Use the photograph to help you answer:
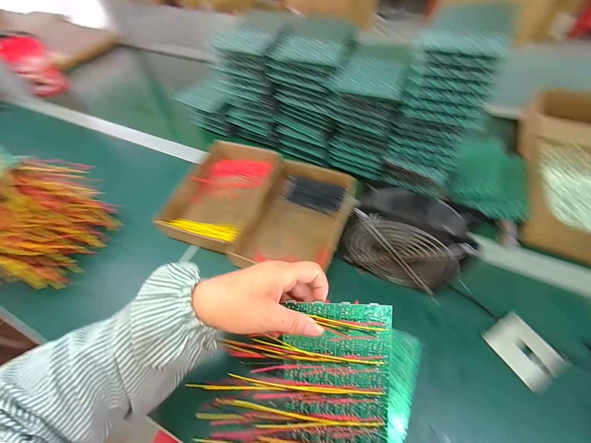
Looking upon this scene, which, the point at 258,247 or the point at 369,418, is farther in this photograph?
the point at 258,247

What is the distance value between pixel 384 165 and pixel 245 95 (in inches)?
12.39

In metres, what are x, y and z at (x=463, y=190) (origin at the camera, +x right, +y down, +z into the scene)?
(0.318, -0.059, 0.496)

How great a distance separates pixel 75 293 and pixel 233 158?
0.440 m

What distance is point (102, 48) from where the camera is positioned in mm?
1084

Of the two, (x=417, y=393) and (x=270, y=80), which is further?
(x=270, y=80)

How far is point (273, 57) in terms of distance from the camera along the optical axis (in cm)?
44.8

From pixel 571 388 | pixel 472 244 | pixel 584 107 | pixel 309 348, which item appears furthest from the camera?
pixel 584 107

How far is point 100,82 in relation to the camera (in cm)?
110.5

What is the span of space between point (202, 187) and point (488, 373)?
21.24 inches

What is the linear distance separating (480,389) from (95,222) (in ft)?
2.117

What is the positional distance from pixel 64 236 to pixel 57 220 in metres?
0.028

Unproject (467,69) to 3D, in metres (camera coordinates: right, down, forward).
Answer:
(0.230, -0.203, 0.350)

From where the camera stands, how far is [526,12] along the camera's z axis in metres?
1.699

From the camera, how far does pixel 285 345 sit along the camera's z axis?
0.856 ft

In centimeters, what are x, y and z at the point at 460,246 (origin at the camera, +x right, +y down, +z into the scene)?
(18.4, 2.8, 29.3)

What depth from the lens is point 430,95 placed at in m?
0.378

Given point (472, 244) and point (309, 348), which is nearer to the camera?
point (309, 348)

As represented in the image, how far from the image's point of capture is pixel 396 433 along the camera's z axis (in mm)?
297

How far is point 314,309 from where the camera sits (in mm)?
251

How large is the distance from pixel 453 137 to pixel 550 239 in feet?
0.822

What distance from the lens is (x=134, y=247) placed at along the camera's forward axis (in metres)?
0.628

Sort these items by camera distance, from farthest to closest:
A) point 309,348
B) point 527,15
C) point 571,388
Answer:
1. point 527,15
2. point 571,388
3. point 309,348
